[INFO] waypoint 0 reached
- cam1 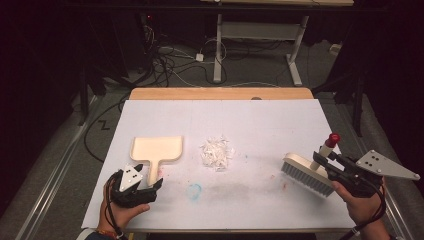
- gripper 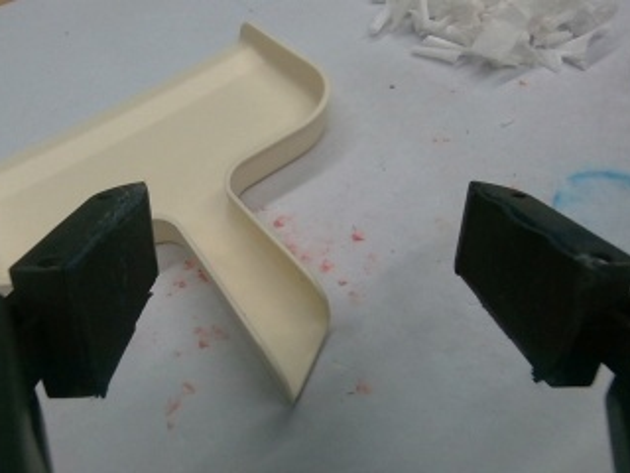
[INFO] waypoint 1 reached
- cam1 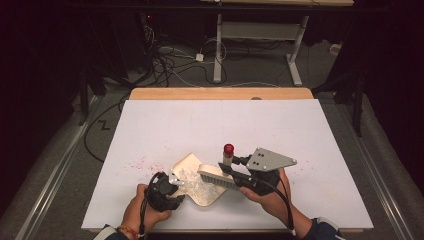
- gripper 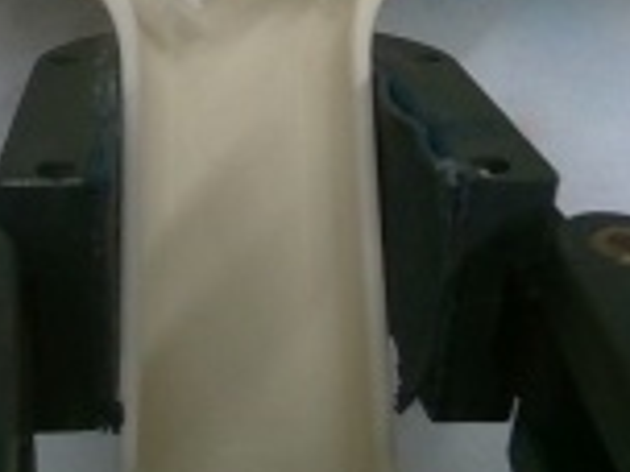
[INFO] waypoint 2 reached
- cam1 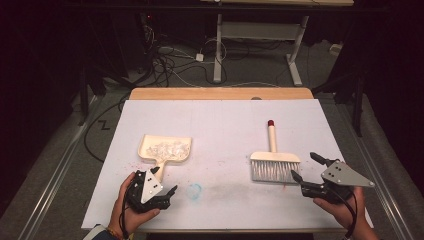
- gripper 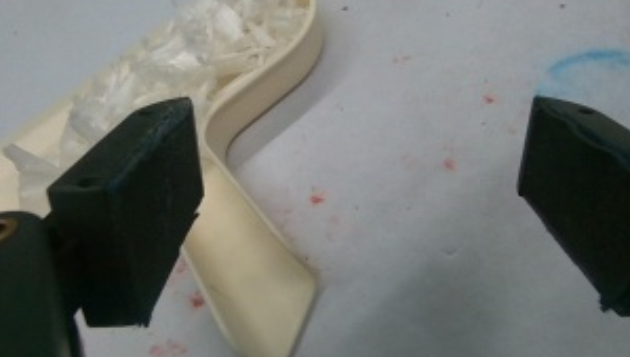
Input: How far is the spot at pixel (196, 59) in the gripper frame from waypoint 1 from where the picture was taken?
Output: Looks like 9.9cm.
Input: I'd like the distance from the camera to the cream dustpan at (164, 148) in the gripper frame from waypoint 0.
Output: Somewhere near 20.8cm.
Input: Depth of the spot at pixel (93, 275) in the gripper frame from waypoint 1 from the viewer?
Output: 7.1cm or so.
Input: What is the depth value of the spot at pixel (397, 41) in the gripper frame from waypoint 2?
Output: Depth: 18.5cm.
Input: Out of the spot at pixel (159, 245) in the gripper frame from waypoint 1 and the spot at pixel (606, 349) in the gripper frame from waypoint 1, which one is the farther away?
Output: It's the spot at pixel (159, 245) in the gripper frame from waypoint 1.
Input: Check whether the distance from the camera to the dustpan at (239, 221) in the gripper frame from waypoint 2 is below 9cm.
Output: No.
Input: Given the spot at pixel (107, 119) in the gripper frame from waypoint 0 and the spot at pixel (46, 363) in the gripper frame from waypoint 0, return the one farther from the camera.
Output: The spot at pixel (107, 119) in the gripper frame from waypoint 0.
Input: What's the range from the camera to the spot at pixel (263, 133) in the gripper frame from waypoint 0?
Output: About 21.1cm from the camera.
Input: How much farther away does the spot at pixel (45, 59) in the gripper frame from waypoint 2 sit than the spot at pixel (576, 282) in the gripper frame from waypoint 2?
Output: I'd say 14.9cm.
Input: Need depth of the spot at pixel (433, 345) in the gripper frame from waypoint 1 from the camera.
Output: Roughly 7.9cm from the viewpoint.
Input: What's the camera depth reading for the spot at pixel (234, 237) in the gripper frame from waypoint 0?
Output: Around 17.3cm.
